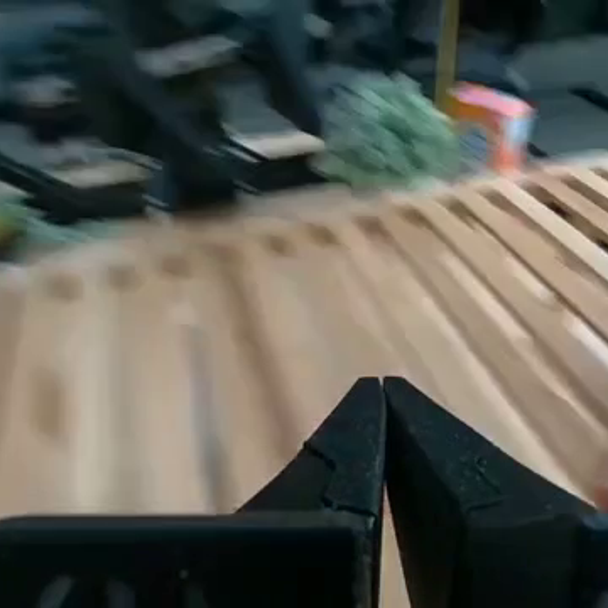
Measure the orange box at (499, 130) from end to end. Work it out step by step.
Real size ≈ 8.3 cm
Opposite edges: (452, 120), (528, 137)
Size in the image = √((528 - 452)² + (137 - 120)²) = 78 px
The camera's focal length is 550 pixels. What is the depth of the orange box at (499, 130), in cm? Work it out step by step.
Distance from the camera = focal length × real size / size in the image = 550 × 8.3 / 78 = 58.5 cm
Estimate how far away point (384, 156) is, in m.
0.543
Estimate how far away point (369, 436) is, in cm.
7.7
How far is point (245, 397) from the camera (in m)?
0.211
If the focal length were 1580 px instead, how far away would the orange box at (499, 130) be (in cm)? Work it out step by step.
Distance from the camera = focal length × real size / size in the image = 1580 × 8.3 / 78 = 168.1 cm
